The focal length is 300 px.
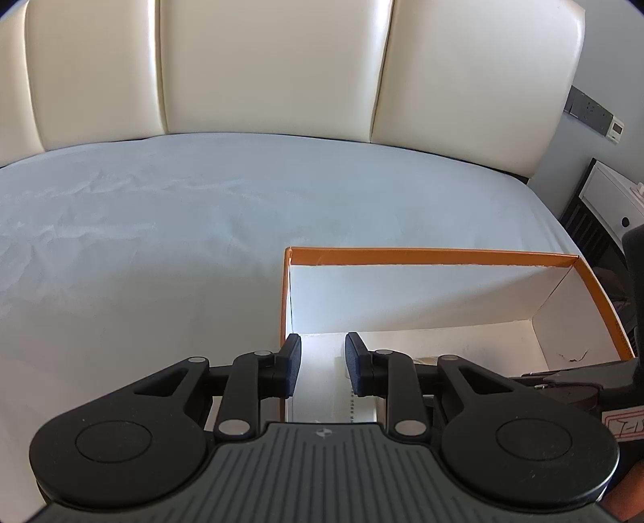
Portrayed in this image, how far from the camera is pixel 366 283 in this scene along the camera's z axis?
0.22 meters

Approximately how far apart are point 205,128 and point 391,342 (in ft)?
1.76

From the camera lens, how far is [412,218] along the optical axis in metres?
0.40

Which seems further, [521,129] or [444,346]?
[521,129]

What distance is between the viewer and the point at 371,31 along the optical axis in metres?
0.39

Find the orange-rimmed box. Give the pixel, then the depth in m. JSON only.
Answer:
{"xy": [427, 256], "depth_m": 0.201}

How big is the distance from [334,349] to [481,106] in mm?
543

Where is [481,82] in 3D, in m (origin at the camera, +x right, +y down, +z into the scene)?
(0.301, -0.361, 0.436)

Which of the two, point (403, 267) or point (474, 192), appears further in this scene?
point (474, 192)

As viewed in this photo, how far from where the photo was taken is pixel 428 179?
48.8 centimetres

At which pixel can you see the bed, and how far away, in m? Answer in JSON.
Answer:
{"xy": [161, 209], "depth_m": 0.368}

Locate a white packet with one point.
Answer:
[354, 402]

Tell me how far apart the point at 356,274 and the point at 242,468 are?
0.17m

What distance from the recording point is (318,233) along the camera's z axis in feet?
1.18

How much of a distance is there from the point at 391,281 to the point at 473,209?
31.4cm

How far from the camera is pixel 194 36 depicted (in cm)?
38.3

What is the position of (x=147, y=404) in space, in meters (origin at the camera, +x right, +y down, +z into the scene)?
(-0.045, 0.034, 0.062)

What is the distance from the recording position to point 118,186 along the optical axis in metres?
0.40

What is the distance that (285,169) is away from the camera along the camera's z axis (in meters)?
0.46

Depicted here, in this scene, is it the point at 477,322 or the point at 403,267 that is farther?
the point at 477,322
